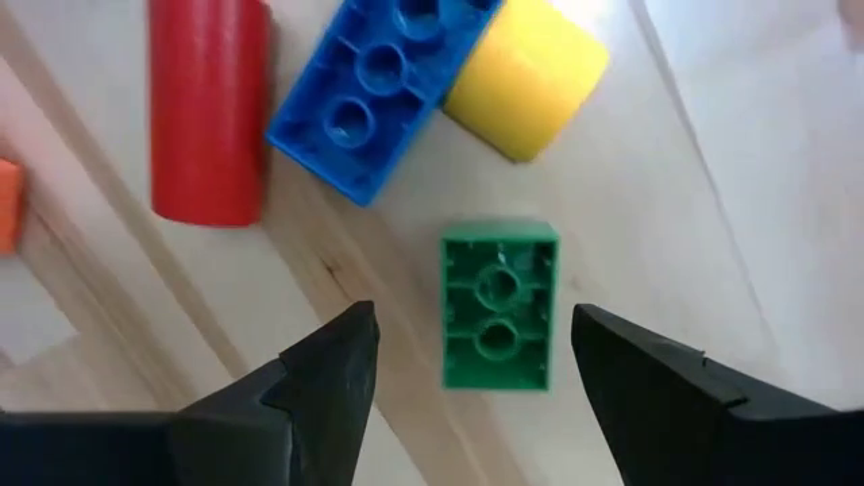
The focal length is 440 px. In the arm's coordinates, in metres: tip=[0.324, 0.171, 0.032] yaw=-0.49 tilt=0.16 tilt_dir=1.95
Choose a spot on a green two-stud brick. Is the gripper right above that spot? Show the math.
Green two-stud brick: pixel (500, 324)
Spot straight below the gripper: (480, 299)
Error right in the picture ≈ 0.006 m
Error up in the picture ≈ -0.009 m
Picture right, in the arm's axes = (cos(yaw), sin(yaw)) = (cos(-0.49), sin(-0.49)) = (0.882, -0.471)
Picture up, in the arm's axes = (-sin(yaw), cos(yaw)) = (0.471, 0.882)
Move = error right × picture right + error up × picture up = 0.006 × (0.882, -0.471) + (-0.009) × (0.471, 0.882) = (0.001, -0.011) m
New position = tip + move = (0.324, 0.171) + (0.001, -0.011) = (0.325, 0.160) m
Distance to move = √(0.001² + (-0.011)²) = 0.011 m
Lined up (within 0.02 m)? 0.011 < 0.02, so yes
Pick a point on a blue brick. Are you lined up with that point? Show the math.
Blue brick: pixel (385, 93)
Spot straight below the gripper: (480, 299)
Error right in the picture ≈ -0.024 m
Error up in the picture ≈ 0.054 m
Picture right, in the arm's axes = (cos(yaw), sin(yaw)) = (cos(-0.49), sin(-0.49)) = (0.882, -0.471)
Picture up, in the arm's axes = (-sin(yaw), cos(yaw)) = (0.471, 0.882)
Move = error right × picture right + error up × picture up = -0.024 × (0.882, -0.471) + 0.054 × (0.471, 0.882) = (0.004, 0.059) m
New position = tip + move = (0.324, 0.171) + (0.004, 0.059) = (0.328, 0.230) m
Distance to move = √(0.004² + 0.059²) = 0.059 m
Lined up (within 0.02 m)? 0.059 ≥ 0.02, so no
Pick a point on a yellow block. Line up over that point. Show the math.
Yellow block: pixel (525, 68)
Spot straight below the gripper: (480, 299)
Error right in the picture ≈ 0.009 m
Error up in the picture ≈ 0.060 m
Picture right, in the arm's axes = (cos(yaw), sin(yaw)) = (cos(-0.49), sin(-0.49)) = (0.882, -0.471)
Picture up, in the arm's axes = (-sin(yaw), cos(yaw)) = (0.471, 0.882)
Move = error right × picture right + error up × picture up = 0.009 × (0.882, -0.471) + 0.060 × (0.471, 0.882) = (0.036, 0.049) m
New position = tip + move = (0.324, 0.171) + (0.036, 0.049) = (0.360, 0.220) m
Distance to move = √(0.036² + 0.049²) = 0.061 m
Lined up to begin with (within 0.02 m)? 0.061 ≥ 0.02, so no
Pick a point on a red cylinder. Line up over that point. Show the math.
Red cylinder: pixel (204, 110)
Spot straight below the gripper: (480, 299)
Error right in the picture ≈ -0.070 m
Error up in the picture ≈ 0.050 m
Picture right, in the arm's axes = (cos(yaw), sin(yaw)) = (cos(-0.49), sin(-0.49)) = (0.882, -0.471)
Picture up, in the arm's axes = (-sin(yaw), cos(yaw)) = (0.471, 0.882)
Move = error right × picture right + error up × picture up = -0.070 × (0.882, -0.471) + 0.050 × (0.471, 0.882) = (-0.038, 0.077) m
New position = tip + move = (0.324, 0.171) + (-0.038, 0.077) = (0.286, 0.248) m
Distance to move = √((-0.038)² + 0.077²) = 0.086 m
Lined up to begin with (within 0.02 m)? 0.086 ≥ 0.02, so no
